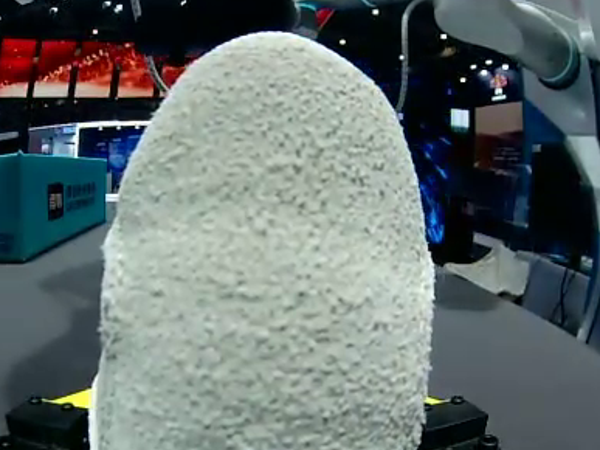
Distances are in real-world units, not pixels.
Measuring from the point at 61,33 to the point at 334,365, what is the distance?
6.77 meters

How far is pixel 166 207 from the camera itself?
0.175ft

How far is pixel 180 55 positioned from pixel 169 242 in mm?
207

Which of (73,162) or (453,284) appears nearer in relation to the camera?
(453,284)

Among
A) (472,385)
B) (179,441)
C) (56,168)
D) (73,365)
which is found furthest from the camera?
(56,168)

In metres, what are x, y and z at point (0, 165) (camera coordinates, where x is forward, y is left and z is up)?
(0.276, 0.362, 0.091)

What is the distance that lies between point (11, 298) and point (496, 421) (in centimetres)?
38.3

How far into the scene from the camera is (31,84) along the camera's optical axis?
4.00 m

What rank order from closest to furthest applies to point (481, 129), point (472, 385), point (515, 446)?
point (515, 446)
point (472, 385)
point (481, 129)

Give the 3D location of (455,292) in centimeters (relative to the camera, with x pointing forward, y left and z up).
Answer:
(37.0, -19.4, -7.7)

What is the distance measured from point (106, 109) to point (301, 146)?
6.10 m

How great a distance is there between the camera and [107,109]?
4762mm

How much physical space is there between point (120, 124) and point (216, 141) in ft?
19.05

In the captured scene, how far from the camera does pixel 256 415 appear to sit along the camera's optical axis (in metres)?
0.04

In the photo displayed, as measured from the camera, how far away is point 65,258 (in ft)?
1.15

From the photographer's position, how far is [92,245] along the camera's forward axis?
0.43 meters

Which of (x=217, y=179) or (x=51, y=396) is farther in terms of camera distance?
(x=51, y=396)

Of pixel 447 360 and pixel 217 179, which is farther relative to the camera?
pixel 447 360

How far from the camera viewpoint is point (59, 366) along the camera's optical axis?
0.456ft

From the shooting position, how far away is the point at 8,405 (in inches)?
3.68

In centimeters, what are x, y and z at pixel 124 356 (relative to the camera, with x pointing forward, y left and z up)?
(4.6, 2.9, -2.1)

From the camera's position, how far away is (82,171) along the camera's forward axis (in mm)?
496

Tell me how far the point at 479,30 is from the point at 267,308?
528 mm
